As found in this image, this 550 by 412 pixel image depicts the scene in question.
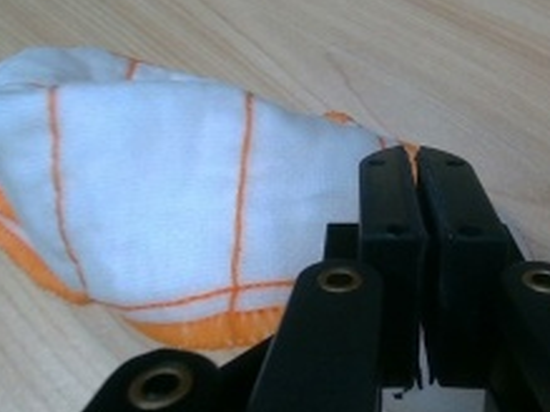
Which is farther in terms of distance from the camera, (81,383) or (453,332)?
(81,383)

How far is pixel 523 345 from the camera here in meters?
0.062

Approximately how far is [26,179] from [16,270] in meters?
0.057

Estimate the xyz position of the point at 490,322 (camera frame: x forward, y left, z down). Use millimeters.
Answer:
(75, -31, 17)

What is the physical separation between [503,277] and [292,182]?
0.238ft

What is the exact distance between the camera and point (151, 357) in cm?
6.6

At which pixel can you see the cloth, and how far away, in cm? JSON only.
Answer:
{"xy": [151, 209], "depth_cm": 14.5}

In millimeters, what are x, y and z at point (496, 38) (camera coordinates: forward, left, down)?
(191, -82, -62)

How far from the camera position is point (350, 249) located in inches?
3.48

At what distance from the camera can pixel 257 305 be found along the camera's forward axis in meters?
0.141

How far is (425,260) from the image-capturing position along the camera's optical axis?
0.081 m

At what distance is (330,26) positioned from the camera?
21.3 cm

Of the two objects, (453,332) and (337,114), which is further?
(337,114)

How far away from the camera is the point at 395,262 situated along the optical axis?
77 mm

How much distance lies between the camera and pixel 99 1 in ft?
0.818

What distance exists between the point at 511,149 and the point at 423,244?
0.113m

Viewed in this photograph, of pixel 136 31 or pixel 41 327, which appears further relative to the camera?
pixel 136 31

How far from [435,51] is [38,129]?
13.4 centimetres
